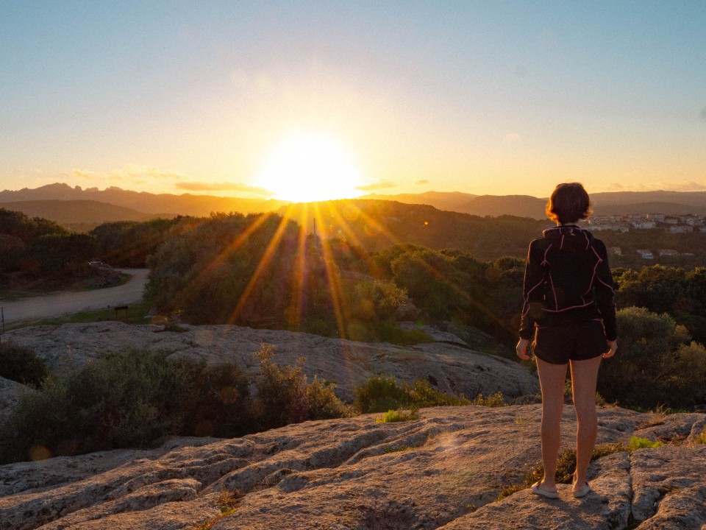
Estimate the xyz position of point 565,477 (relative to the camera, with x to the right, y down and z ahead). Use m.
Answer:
(1.46, 1.46, 3.31)

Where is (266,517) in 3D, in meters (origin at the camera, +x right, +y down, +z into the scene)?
(-0.55, 1.61, 3.06)

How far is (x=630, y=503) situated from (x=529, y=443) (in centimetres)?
121

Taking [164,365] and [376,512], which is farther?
[164,365]

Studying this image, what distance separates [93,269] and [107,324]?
42.1 feet

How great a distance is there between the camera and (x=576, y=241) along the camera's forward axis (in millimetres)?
2930

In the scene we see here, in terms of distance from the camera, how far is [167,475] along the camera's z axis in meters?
4.28

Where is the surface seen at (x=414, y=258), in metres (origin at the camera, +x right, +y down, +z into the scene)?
(3.06, -0.31, 23.97)

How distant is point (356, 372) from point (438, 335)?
21.0ft

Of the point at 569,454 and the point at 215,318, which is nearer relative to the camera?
the point at 569,454

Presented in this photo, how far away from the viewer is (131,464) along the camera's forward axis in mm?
4715

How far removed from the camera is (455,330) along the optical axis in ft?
59.4

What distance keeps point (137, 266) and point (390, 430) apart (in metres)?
26.2

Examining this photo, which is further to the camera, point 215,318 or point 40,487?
point 215,318

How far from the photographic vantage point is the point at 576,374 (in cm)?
296

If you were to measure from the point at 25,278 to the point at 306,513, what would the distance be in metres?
24.1

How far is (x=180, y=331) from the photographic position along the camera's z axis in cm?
1181

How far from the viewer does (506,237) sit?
66.8 m

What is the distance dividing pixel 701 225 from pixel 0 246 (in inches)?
3547

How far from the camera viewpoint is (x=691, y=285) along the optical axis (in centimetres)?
2608

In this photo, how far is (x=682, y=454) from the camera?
347 cm

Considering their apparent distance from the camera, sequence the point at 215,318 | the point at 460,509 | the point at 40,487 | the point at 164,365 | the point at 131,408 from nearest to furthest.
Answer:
the point at 460,509 → the point at 40,487 → the point at 131,408 → the point at 164,365 → the point at 215,318

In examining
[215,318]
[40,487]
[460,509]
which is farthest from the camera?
[215,318]
